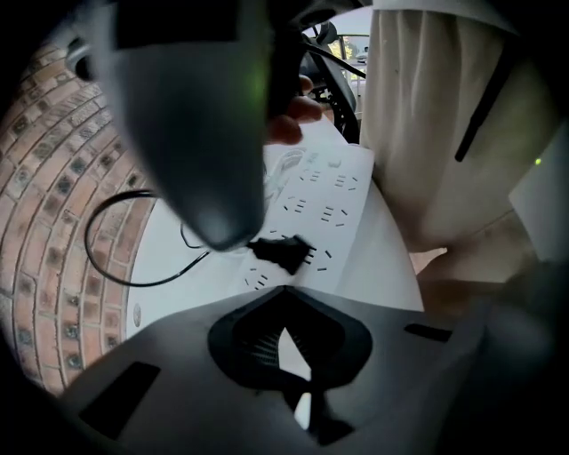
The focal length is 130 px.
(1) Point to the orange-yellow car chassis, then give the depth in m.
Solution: Orange-yellow car chassis not found.
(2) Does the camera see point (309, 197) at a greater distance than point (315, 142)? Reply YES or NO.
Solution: NO.
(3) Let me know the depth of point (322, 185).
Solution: 0.154 meters.
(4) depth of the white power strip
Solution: 0.145 meters.
